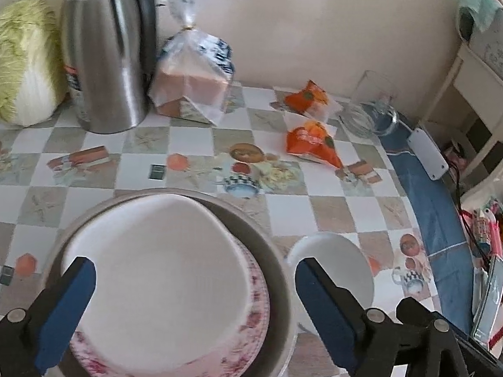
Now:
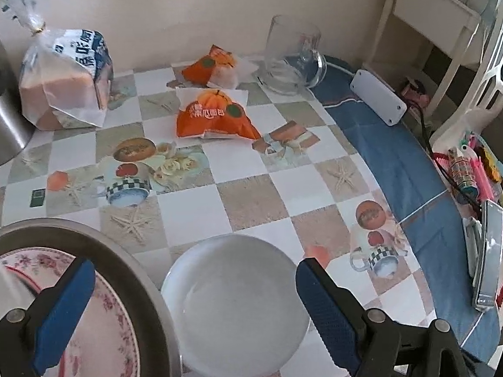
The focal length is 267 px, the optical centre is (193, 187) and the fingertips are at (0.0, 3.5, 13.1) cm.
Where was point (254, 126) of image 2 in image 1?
[339, 157]
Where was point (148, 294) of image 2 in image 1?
[279, 264]
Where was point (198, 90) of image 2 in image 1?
[303, 117]
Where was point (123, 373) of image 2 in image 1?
[244, 325]
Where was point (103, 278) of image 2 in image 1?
[244, 246]
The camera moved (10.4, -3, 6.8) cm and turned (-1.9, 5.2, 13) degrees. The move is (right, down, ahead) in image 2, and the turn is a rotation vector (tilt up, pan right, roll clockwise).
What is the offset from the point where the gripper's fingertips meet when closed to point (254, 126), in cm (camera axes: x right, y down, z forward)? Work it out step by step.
In image 1: (339, 157)
Lens distortion: too large to triangulate
Depth ≈ 33.4 cm
Right of the camera ≈ 7.8 cm
Down from the camera ≈ -7.9 cm
Offset = (right, down, depth) − fingertips = (7.8, -7.9, 33.4) − (0.0, 3.5, 13.1) = (7.8, -11.4, 20.3) cm
Between the fingers? no
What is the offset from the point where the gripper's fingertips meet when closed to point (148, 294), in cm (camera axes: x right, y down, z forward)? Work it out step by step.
In image 1: (279, 264)
Lens distortion: too large to triangulate
Depth ≈ 17.7 cm
Right of the camera ≈ -3.2 cm
Down from the camera ≈ 7.6 cm
Offset = (right, down, depth) − fingertips = (-3.2, 7.6, 17.7) − (0.0, 3.5, 13.1) = (-3.2, 4.1, 4.6) cm
Between the fingers? no
